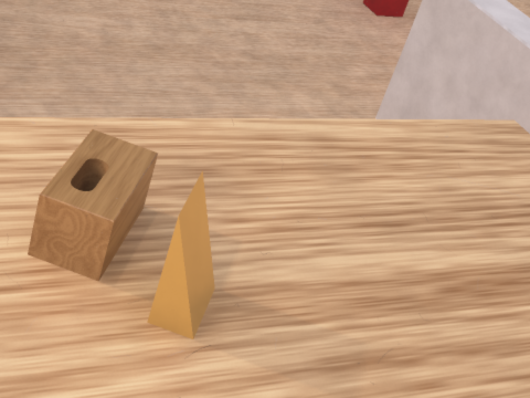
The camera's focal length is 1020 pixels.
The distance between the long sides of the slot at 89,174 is 1.2 centimeters.
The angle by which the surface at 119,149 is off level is 0°.
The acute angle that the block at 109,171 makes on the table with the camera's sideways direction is 78°.
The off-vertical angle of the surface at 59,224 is 0°.
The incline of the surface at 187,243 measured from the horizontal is 70°.
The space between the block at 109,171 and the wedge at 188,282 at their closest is 3.0 centimeters.
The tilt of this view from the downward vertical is 59°.
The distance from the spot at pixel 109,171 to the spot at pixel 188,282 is 7.7 centimeters.
